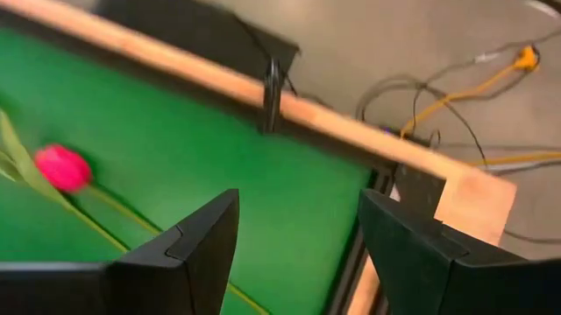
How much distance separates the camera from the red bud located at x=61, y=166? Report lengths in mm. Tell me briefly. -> About 272 mm from the camera.
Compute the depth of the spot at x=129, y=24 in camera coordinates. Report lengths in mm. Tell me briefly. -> Maybe 330 mm.
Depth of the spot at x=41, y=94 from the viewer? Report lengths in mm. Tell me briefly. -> 292 mm from the camera.
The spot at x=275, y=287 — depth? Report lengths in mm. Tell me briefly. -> I'd estimate 321 mm.
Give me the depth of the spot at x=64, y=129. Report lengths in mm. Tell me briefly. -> It's about 295 mm away.
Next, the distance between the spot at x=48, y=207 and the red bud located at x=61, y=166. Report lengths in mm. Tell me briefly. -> Close to 58 mm.
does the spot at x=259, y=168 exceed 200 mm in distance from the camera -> yes
